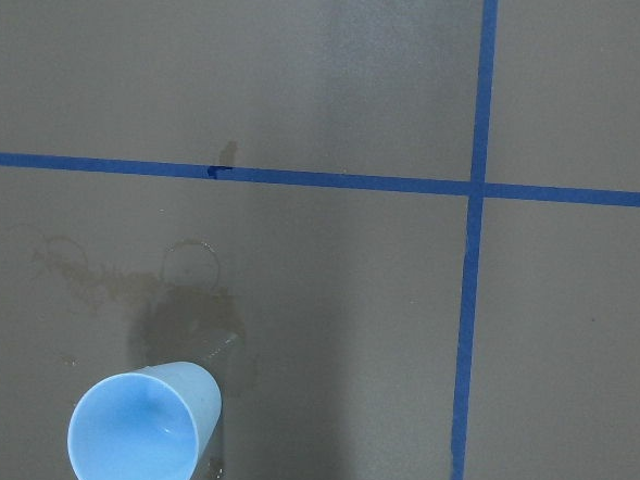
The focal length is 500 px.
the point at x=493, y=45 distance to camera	35.5 cm.
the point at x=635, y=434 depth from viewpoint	34.2 cm.
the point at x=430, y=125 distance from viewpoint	35.8 cm.
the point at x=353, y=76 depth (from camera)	36.3 cm.
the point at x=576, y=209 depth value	34.8 cm.
